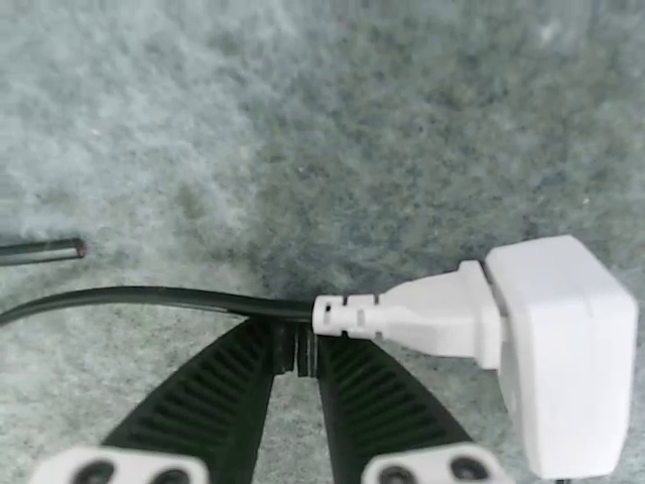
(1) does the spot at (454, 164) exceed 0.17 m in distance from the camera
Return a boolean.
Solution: false
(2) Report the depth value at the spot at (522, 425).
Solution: I'd say 0.099 m.
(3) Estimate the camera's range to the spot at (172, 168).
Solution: It's 0.102 m away.
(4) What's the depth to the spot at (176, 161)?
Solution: Roughly 0.101 m.
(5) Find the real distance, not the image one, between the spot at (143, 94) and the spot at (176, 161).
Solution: It's about 0.015 m.
